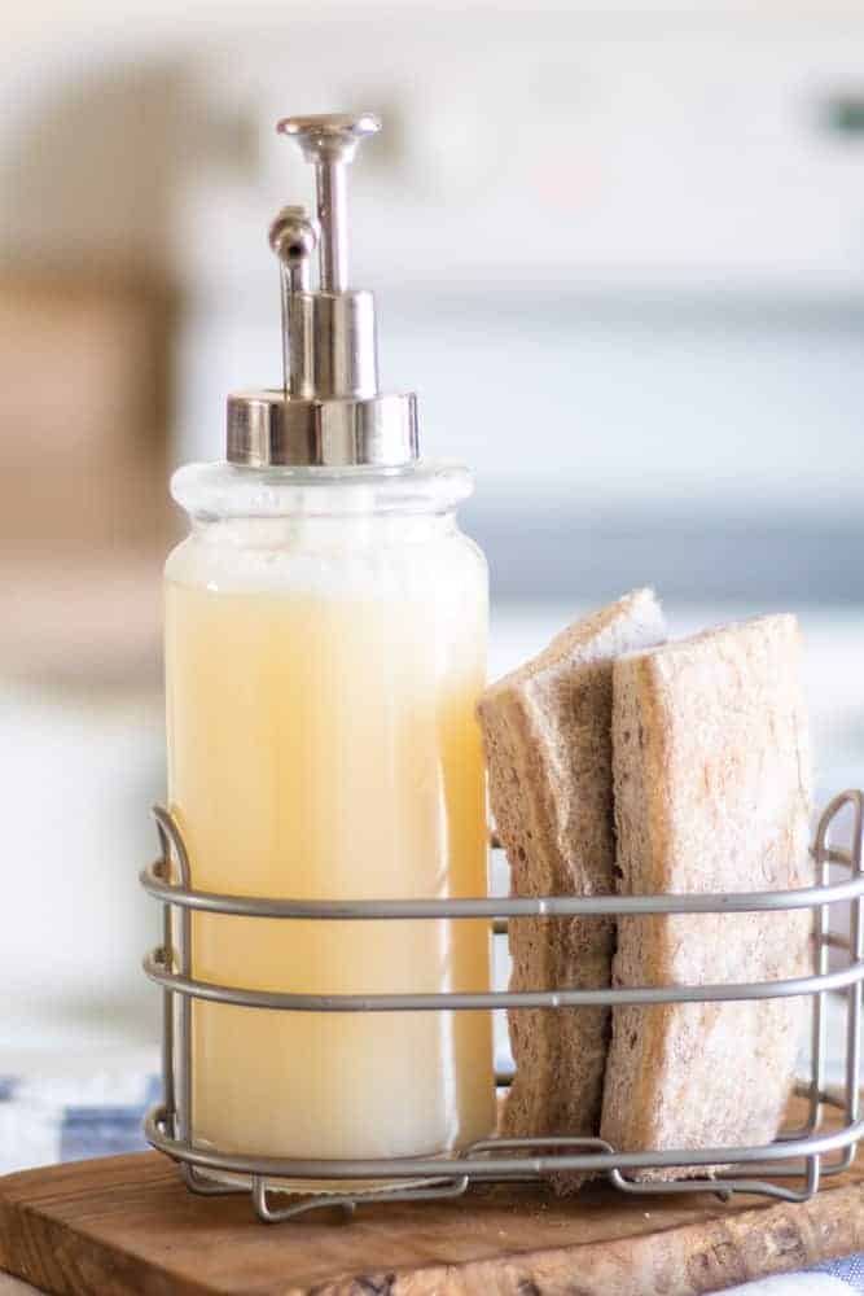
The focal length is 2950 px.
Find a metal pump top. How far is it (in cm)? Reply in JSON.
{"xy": [324, 333], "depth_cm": 60.3}
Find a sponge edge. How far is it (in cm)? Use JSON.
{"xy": [561, 854], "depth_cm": 61.2}
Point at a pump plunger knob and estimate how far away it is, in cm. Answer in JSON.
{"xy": [330, 180], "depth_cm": 60.7}
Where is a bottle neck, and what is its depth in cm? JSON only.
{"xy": [319, 494], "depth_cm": 60.8}
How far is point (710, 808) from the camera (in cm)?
60.5
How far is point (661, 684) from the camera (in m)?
0.599
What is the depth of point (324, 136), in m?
0.603
